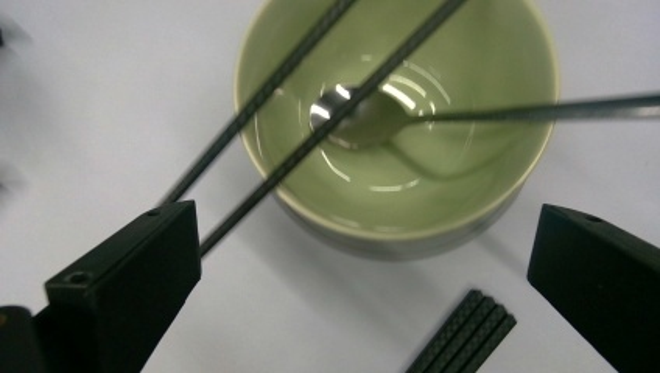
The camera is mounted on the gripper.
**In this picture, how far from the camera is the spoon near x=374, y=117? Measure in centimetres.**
16.7 centimeters

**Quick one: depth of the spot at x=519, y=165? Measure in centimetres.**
12.3 centimeters

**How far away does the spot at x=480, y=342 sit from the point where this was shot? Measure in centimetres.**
16.9 centimeters

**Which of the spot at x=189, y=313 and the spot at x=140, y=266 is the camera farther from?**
The spot at x=189, y=313

